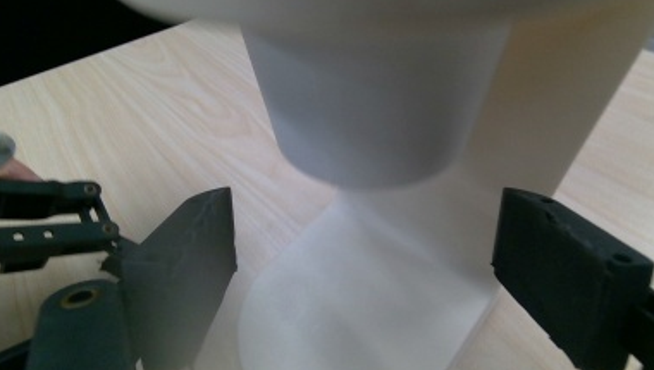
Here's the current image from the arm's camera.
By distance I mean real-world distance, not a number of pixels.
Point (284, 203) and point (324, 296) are 7.9 cm apart.
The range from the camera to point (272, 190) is 25.9 cm.
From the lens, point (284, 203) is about 25.0 cm away.
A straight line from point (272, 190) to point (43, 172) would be 17.5 cm long.
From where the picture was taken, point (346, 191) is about 23.0 cm away.
